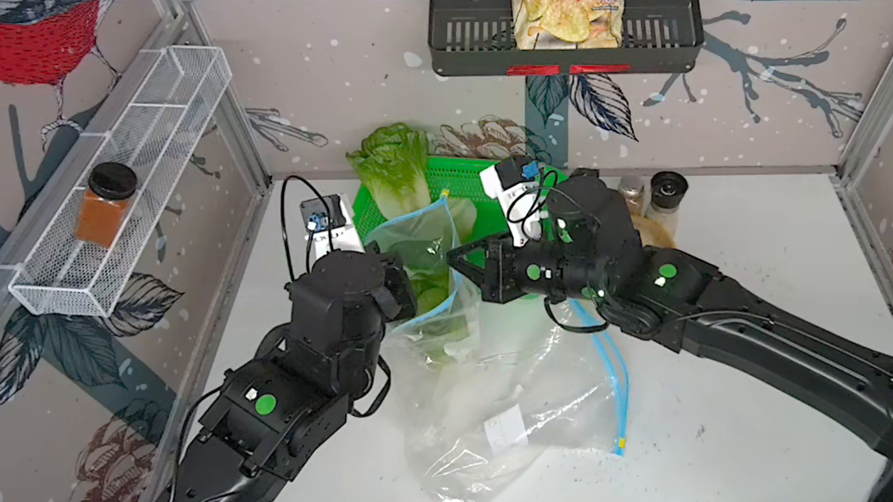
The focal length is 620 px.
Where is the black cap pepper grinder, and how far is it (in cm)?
(669, 187), 105.4 cm
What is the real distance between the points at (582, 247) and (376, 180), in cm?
59.9
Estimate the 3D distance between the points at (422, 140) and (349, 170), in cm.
13.5
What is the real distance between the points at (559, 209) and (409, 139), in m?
0.562
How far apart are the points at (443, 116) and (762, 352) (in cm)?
84.5
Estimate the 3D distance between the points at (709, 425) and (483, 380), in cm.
34.3
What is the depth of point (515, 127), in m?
1.226
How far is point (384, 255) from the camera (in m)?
0.608
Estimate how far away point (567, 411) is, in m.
0.836
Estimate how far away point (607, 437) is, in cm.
88.1
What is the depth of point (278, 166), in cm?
126.5
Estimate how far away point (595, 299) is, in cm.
59.2
